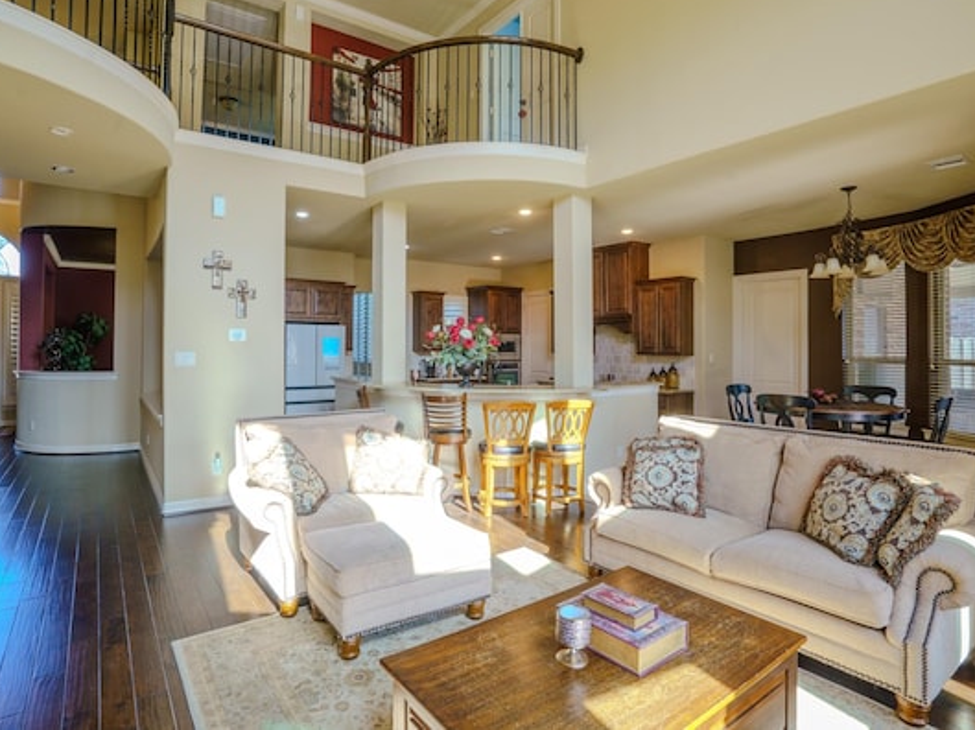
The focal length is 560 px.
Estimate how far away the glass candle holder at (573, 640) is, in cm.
178.0
